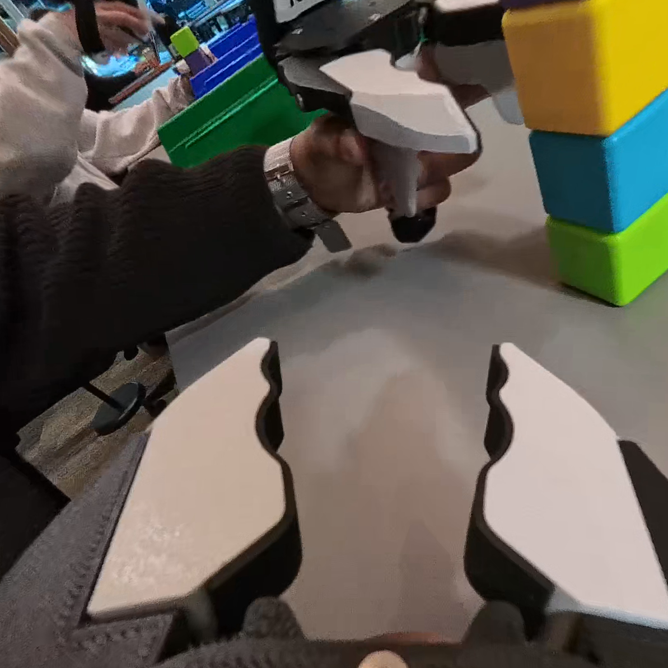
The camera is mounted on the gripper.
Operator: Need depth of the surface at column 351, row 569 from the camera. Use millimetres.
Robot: 181
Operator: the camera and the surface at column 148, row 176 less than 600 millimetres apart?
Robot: yes
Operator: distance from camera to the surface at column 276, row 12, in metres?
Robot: 0.244
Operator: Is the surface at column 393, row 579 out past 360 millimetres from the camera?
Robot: no
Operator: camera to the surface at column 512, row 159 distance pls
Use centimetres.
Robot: 33.9
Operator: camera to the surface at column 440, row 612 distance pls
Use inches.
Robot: 5.9
